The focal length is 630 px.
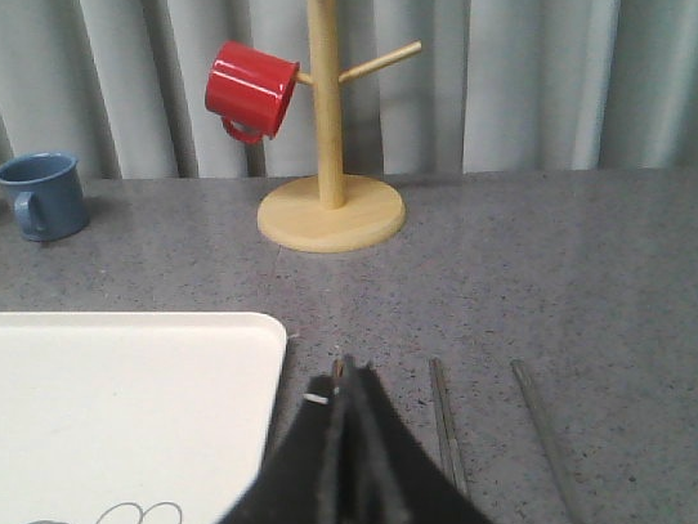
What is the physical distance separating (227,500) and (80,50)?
22.00 inches

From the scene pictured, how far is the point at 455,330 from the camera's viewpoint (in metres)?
0.48

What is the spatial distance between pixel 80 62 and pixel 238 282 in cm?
36.2

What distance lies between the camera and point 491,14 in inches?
24.58

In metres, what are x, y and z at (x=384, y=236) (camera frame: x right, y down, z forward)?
(0.033, -0.024, 0.594)

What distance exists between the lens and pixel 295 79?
572 mm

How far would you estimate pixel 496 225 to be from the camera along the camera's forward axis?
0.61 m

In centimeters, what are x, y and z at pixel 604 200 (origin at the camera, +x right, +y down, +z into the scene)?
(25.7, -6.2, 64.6)

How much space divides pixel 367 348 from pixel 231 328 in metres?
0.11

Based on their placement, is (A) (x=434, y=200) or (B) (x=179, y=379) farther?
(A) (x=434, y=200)

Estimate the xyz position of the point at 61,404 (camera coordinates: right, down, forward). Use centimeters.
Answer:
(-19.1, 9.5, 42.1)

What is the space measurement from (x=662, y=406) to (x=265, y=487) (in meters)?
0.40

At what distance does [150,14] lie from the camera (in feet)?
2.23

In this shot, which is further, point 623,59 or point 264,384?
point 623,59

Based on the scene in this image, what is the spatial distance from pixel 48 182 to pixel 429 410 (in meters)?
0.41

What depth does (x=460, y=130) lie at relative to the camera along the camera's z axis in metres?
0.71

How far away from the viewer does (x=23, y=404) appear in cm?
42.1

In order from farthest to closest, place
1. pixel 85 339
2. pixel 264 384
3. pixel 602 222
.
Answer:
pixel 602 222 > pixel 85 339 > pixel 264 384

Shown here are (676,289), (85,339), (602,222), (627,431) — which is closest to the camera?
(627,431)

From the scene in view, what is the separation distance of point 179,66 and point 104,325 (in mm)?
339

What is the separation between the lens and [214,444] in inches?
15.42

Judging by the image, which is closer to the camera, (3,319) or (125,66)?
(3,319)

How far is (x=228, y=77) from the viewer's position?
0.55 meters
